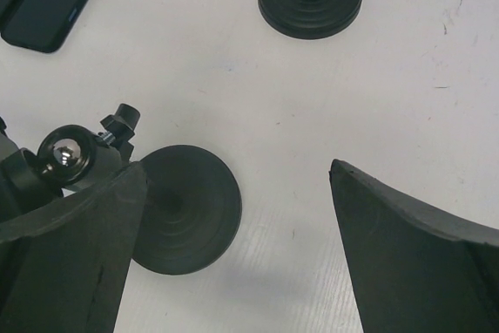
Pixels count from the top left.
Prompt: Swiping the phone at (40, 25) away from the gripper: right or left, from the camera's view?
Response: left

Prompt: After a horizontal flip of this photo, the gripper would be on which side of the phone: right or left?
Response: left

